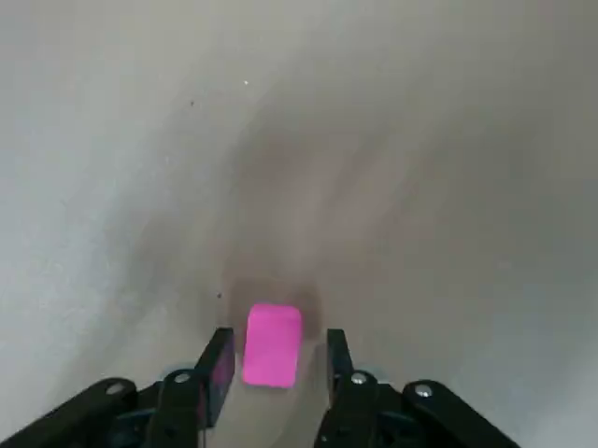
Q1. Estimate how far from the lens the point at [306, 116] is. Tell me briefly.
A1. Roughly 6.0 inches from the viewpoint.

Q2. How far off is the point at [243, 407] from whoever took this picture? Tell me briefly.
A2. 6.6 inches or so.

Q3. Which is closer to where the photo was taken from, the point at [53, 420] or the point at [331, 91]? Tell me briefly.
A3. The point at [53, 420].

